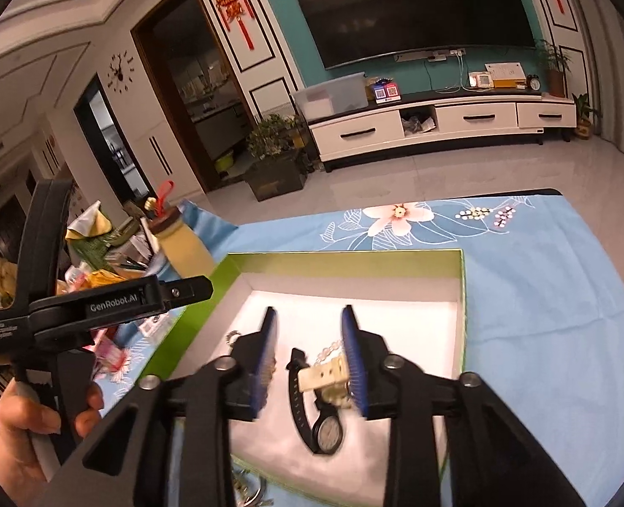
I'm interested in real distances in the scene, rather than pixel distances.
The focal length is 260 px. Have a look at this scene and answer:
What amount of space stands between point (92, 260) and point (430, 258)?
2.367ft

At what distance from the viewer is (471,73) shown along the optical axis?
1251 millimetres

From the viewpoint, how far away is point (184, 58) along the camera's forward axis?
2817mm

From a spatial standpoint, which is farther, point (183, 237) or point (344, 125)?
point (344, 125)

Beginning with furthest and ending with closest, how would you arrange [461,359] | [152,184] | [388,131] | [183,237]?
[152,184], [388,131], [183,237], [461,359]

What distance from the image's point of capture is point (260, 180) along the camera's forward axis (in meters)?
1.77

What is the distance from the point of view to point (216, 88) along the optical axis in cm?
326.5

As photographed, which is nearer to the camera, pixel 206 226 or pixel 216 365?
pixel 216 365

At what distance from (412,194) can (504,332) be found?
1.20 meters

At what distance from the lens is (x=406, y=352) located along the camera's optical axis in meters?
0.22

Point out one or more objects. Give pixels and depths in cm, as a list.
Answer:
- watch (318, 404): 18.5 cm
- cream clasp (324, 374): 17.6 cm

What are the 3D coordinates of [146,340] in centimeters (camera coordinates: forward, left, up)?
(36.0, 28.1, -15.1)

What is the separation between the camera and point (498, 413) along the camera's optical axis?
47 mm

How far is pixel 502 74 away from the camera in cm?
114.3

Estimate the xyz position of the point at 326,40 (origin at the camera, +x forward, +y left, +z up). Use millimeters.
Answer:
(1367, -107, 1487)

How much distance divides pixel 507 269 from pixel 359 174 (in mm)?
1523

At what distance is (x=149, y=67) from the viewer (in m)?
1.67

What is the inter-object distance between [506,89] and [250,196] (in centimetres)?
216.8
